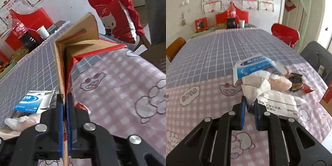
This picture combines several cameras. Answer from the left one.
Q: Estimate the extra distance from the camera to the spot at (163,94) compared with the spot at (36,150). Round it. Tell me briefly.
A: Around 6 inches deeper.
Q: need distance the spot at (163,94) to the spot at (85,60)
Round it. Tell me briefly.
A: Looks like 11 inches.
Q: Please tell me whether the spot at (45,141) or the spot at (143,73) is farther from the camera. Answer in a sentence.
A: I think the spot at (143,73).
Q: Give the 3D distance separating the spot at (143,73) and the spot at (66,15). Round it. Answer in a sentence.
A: That's roughly 49 inches.
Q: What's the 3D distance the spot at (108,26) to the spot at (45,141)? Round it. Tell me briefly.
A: Just about 41 inches.
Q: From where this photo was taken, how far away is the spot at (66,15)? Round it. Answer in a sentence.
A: It's roughly 51 inches from the lens.
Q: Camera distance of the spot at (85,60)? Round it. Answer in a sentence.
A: The depth is 18 inches.
